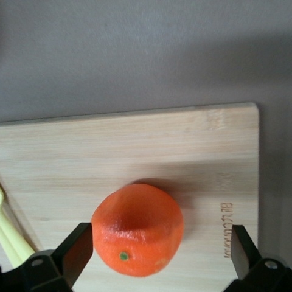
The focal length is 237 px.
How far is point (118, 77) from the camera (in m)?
0.192
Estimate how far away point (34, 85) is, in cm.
20.7
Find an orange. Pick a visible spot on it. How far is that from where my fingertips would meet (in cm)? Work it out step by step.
Where the fingertips would meet: at (162, 237), depth ≈ 16.4 cm
Orange: at (139, 230), depth ≈ 16.9 cm
Ahead = object depth - fingertip depth = 16.9 - 16.4 = 0.5 cm
Right of the fingertips ≈ -1.7 cm
Down from the fingertips ≈ -0.4 cm
Distance = √(ahead² + right² + down²) = √(0.5² + (-1.7)² + (-0.4)²) = 1.8 cm
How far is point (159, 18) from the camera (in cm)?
16.9
